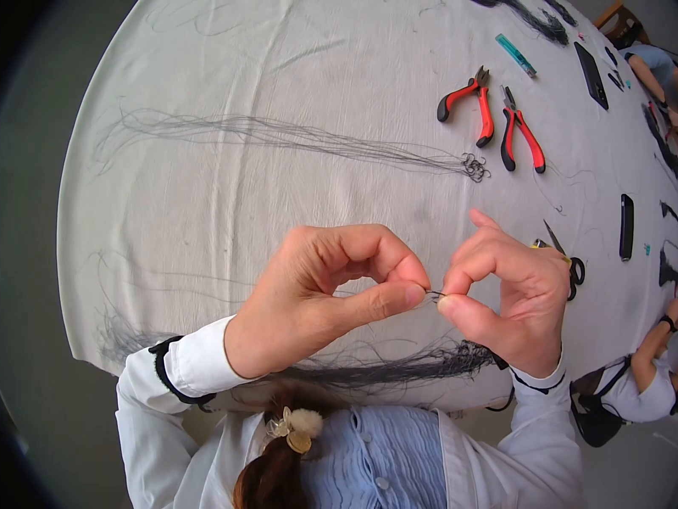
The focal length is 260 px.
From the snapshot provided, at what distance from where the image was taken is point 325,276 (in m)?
0.131

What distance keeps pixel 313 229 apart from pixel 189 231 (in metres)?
0.173

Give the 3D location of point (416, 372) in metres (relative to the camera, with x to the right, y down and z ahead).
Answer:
(0.083, 0.132, 0.259)

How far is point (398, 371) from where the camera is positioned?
260 mm

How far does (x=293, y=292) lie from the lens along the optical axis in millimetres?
123

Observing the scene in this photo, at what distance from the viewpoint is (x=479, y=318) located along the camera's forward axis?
11.2 centimetres

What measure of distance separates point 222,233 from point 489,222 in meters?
0.236

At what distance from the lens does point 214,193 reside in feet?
0.759

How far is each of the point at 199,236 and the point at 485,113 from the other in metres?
0.335

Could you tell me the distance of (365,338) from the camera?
25.6 cm

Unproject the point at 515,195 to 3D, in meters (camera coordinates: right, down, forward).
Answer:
(0.209, -0.073, 0.255)

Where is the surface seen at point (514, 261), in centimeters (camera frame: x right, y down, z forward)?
(8.7, 0.3, 10.8)

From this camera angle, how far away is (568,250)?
0.876 ft

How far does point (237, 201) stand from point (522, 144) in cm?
34.2

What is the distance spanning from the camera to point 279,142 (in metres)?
0.232

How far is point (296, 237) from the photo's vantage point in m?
0.130
